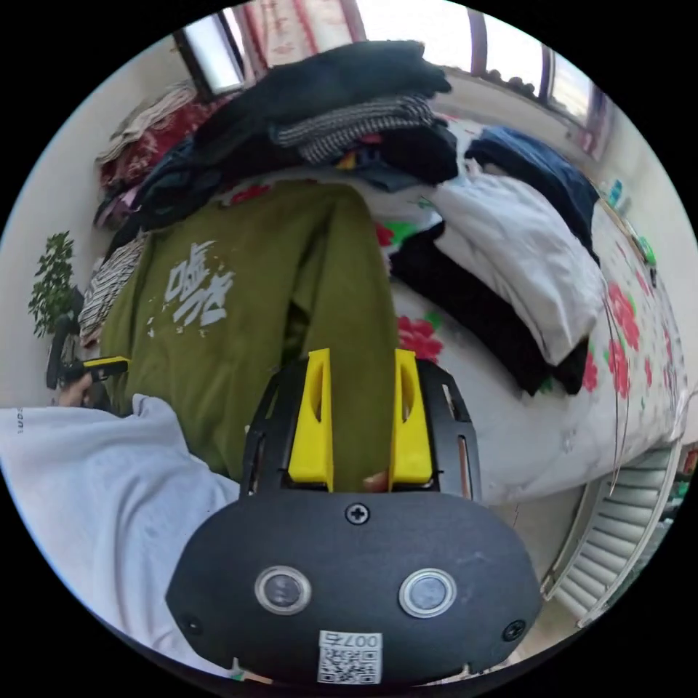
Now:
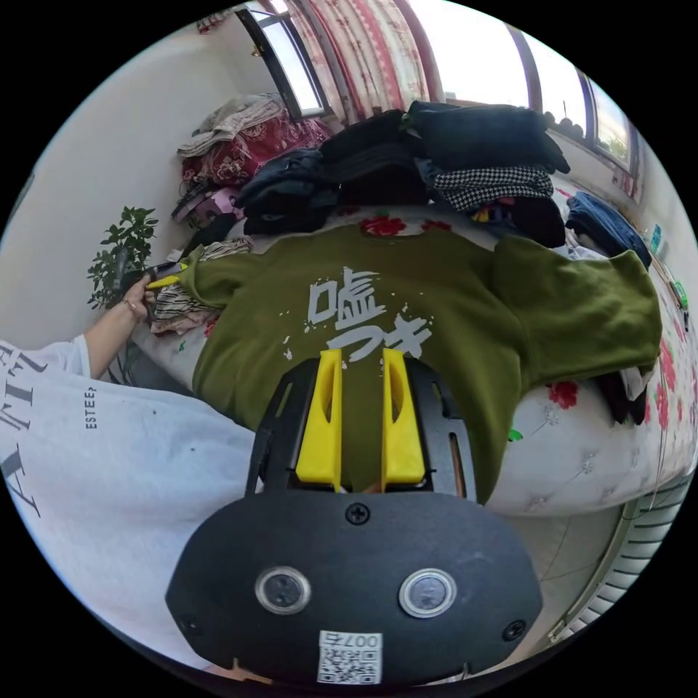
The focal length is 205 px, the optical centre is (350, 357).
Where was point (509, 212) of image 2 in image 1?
[376, 151]
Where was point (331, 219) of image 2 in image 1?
[212, 199]
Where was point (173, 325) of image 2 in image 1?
[93, 335]
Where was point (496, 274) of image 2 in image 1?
[327, 220]
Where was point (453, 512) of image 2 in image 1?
on the gripper
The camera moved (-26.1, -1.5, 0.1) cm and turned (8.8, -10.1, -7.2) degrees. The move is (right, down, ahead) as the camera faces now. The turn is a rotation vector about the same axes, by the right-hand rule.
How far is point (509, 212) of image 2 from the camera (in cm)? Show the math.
Same point in image 1: (376, 151)
Lens distortion: too large to triangulate
Depth by eye: about 37.2 cm
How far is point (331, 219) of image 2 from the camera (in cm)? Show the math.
Same point in image 1: (212, 199)
Lens distortion: too large to triangulate
Depth by eye: about 67.3 cm
